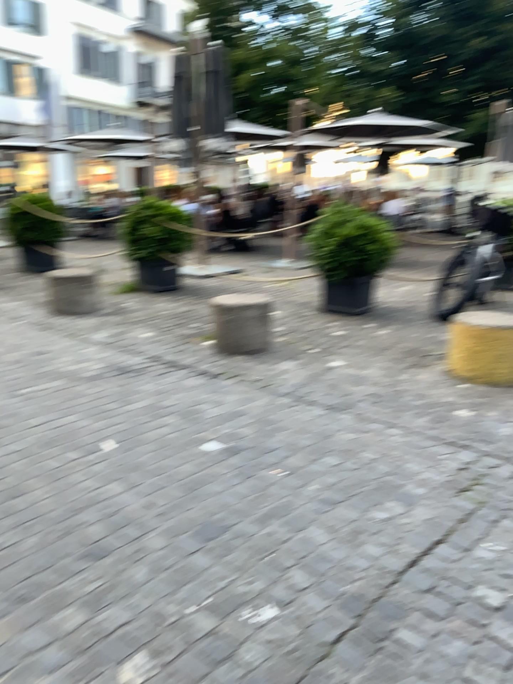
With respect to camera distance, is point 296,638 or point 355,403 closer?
point 296,638

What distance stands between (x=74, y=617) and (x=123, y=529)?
1.51 ft

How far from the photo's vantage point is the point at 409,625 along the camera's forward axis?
170 centimetres

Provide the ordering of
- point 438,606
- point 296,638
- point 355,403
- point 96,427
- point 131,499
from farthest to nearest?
point 355,403
point 96,427
point 131,499
point 438,606
point 296,638

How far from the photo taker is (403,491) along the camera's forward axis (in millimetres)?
2457

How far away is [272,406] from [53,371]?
161cm

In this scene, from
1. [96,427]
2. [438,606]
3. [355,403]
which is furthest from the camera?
[355,403]

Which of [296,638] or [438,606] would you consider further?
[438,606]

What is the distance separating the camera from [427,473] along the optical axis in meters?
2.60

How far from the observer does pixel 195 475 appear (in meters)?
2.58

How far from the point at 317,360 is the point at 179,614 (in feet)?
9.00

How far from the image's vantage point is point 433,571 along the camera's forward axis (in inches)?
75.9

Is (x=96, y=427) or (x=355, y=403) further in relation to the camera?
(x=355, y=403)

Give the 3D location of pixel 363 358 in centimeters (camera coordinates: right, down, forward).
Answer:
(82, 18, 431)

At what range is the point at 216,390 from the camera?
3812 mm

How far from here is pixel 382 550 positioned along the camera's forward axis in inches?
80.9

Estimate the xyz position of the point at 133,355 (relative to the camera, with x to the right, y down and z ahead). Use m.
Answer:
(-0.97, 0.17, 4.57)

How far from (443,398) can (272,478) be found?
1501 millimetres

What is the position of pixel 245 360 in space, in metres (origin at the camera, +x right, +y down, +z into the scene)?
(-0.07, 0.20, 4.40)

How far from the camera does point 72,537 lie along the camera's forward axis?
83.3 inches

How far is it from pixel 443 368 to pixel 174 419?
79.0 inches

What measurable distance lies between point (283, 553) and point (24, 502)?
1.11 metres

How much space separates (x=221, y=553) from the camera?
79.7 inches
